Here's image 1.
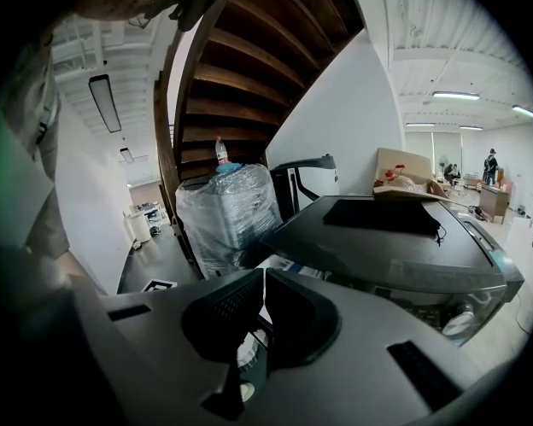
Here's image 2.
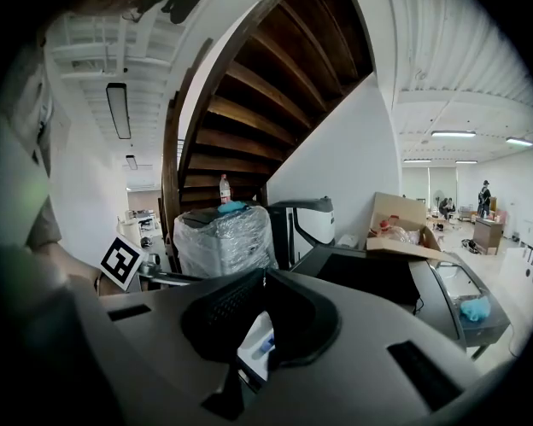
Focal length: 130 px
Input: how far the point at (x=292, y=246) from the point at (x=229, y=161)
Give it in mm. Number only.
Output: 1121
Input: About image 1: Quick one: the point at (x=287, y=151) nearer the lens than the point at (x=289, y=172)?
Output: no
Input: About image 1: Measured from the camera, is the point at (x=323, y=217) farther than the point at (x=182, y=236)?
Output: no
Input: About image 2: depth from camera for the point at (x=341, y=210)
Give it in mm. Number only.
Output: 1377
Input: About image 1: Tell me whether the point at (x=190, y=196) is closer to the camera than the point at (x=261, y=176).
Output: yes
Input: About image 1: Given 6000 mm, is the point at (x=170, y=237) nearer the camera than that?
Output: yes
